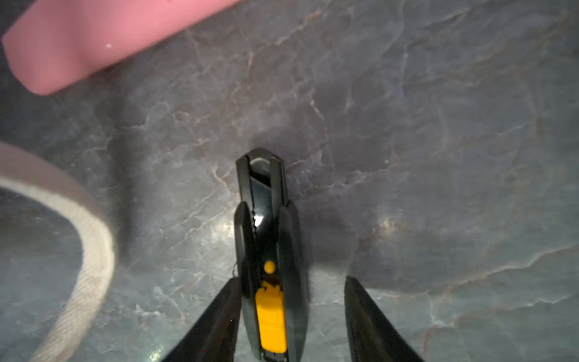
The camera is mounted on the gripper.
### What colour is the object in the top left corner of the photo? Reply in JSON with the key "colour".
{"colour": "pink"}

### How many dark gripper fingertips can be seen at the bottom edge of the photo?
There are two dark gripper fingertips.

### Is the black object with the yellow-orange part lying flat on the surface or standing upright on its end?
It is lying flat on the surface.

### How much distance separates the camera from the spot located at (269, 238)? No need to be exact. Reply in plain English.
About 9 cm.

